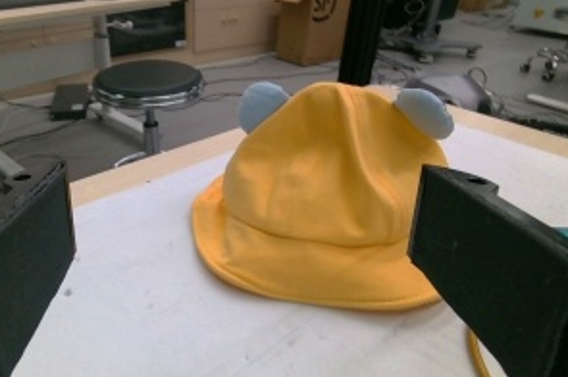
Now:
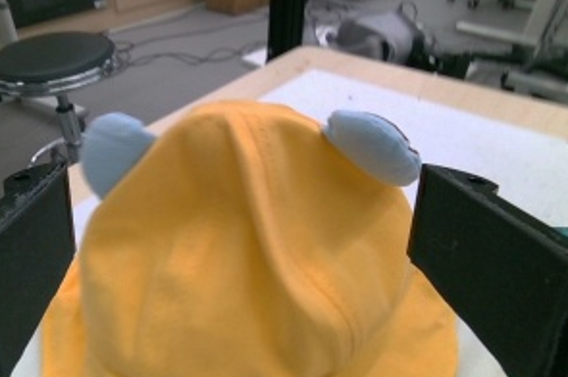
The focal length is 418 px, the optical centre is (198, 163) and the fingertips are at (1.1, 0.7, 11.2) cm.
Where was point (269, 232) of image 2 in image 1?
[357, 151]
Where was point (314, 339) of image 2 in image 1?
[380, 211]
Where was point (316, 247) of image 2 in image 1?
[383, 168]
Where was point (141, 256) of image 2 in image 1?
[270, 166]
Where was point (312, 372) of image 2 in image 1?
[376, 233]
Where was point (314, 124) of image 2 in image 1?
[388, 98]
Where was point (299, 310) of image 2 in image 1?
[373, 192]
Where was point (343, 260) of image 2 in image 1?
[399, 179]
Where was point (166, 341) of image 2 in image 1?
[288, 207]
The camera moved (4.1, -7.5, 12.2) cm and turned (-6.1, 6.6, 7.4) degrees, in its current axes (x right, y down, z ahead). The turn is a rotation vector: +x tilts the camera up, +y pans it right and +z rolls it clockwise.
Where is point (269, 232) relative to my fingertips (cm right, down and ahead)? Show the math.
Match in image 1: (357, 151)
Lens distortion: small
With the camera's turn undone = (357, 151) rotated by (6.1, -6.6, -7.4) degrees = (300, 91)
Disparity in y = 91 − 232 = -141 px
Pixels from centre = 91 − 163 = -72 px
Depth = (focal length × move down − pixels from centre × move ahead) ÷ disparity = (418 × (-7.5) − (-72) × 12.2) ÷ (-141) = (-3135 − (-878.4)) ÷ (-141) = -2256.6 ÷ (-141) = 16.0 cm
Right of the camera = (x − centre x) × depth ÷ focal length = (269 − 198) × 16.0 ÷ 418 = 2.7 cm
Down from the camera = (y − centre y) × depth ÷ focal length = (232 − 163) × 16.0 ÷ 418 = 2.6 cm
Offset = (right, down, depth) − fingertips = (2.7, 2.6, 16.0) − (1.1, 0.7, 11.2) = (1.6, 1.9, 4.8) cm
Between the fingers? no
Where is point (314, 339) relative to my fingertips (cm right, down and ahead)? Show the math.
Match in image 1: (380, 211)
Lens distortion: small
With the camera's turn undone = (380, 211) rotated by (6.1, -6.6, -7.4) degrees = (326, 146)
Disparity in y = 146 − 339 = -193 px
Pixels from centre = 146 − 163 = -17 px
Depth = (focal length × move down − pixels from centre × move ahead) ÷ disparity = (418 × (-7.5) − (-17) × 12.2) ÷ (-193) = (-3135 − (-207.4)) ÷ (-193) = -2927.6 ÷ (-193) = 15.2 cm
Right of the camera = (x − centre x) × depth ÷ focal length = (314 − 198) × 15.2 ÷ 418 = 4.2 cm
Down from the camera = (y − centre y) × depth ÷ focal length = (339 − 163) × 15.2 ÷ 418 = 6.4 cm
Offset = (right, down, depth) − fingertips = (4.2, 6.4, 15.2) − (1.1, 0.7, 11.2) = (3.1, 5.7, 4.0) cm
Between the fingers? no
